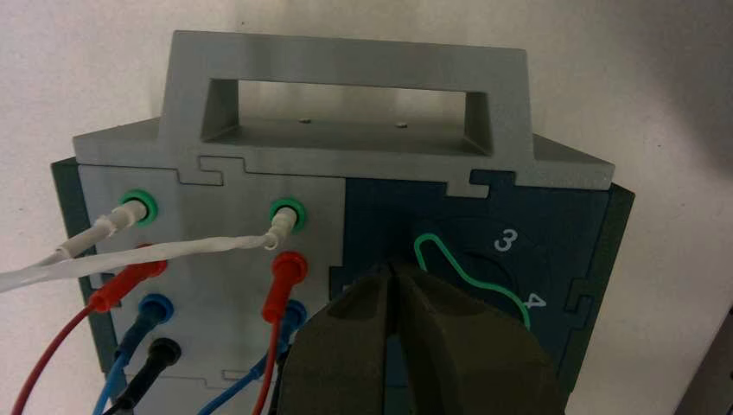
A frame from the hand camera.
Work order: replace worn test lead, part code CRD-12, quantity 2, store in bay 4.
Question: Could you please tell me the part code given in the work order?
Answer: CRD-12

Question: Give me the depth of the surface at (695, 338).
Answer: Estimated at 27.0 centimeters.

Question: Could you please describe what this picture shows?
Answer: A grey and dark blue device with a carrying handle sits on a pale surface, with several coloured cables plugged into its left side and dark gripper fingers in front of it.

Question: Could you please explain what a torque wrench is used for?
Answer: A torque wrench is used to tighten bolts or nuts to a set torque.

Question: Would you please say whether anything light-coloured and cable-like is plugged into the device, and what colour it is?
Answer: Yes, white cables

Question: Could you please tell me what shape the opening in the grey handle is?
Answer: Roughly rectangular

